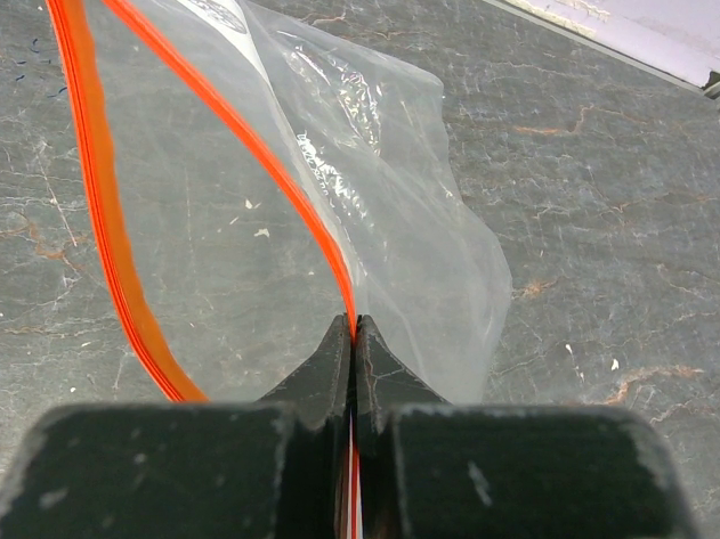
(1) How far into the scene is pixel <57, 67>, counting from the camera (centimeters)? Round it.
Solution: 33 cm.
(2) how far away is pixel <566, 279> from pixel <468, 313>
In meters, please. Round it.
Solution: 0.11 m.
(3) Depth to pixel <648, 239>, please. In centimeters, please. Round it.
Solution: 44 cm.
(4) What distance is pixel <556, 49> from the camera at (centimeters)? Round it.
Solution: 50 cm.
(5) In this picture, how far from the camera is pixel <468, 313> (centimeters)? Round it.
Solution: 36 cm.
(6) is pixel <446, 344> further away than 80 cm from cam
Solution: No.
